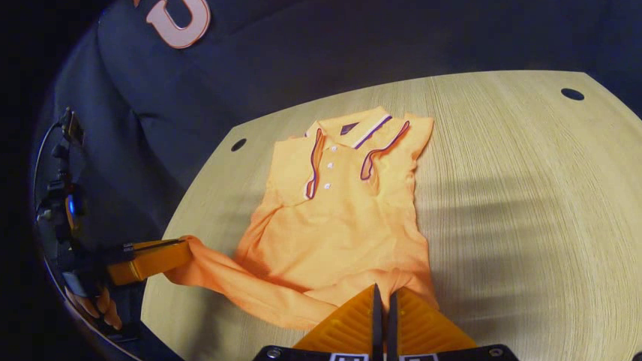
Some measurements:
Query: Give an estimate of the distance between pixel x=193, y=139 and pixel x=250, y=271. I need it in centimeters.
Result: Approximately 62.4 cm
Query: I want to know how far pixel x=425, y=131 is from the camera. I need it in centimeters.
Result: Approximately 33.7 cm
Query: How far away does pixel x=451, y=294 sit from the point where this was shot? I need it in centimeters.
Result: Approximately 18.0 cm
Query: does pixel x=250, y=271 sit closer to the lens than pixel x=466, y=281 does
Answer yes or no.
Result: No
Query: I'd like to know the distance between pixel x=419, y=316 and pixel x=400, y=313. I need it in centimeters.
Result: Approximately 1.0 cm
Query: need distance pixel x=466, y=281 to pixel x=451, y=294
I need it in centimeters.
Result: Approximately 2.1 cm
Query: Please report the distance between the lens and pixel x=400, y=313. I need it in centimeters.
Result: Approximately 10.0 cm
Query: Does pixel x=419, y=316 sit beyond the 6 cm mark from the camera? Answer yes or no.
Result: Yes
